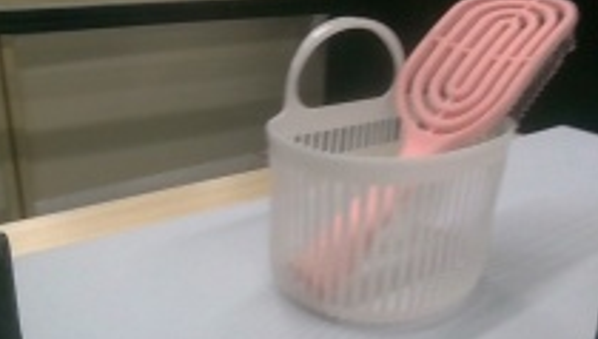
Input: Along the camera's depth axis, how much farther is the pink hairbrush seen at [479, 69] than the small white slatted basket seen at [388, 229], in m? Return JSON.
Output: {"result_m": 0.070}
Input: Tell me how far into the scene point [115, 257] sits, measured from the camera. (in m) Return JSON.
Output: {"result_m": 0.365}
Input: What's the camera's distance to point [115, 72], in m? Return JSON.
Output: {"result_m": 1.473}
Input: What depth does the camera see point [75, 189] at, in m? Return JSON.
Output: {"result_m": 1.500}
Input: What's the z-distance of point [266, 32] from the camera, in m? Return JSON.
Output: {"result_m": 1.696}
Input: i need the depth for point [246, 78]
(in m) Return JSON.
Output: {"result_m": 1.704}
